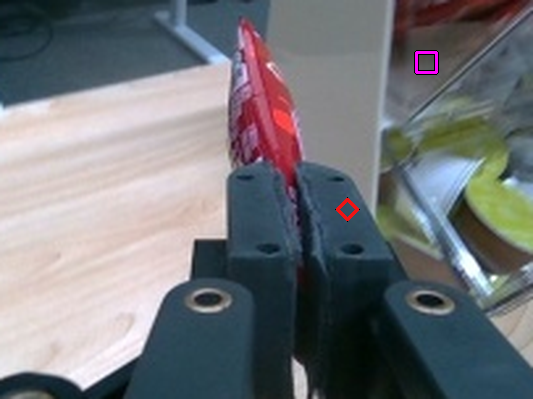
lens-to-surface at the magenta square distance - 0.246 m
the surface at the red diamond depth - 0.095 m
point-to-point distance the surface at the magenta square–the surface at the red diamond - 0.172 m
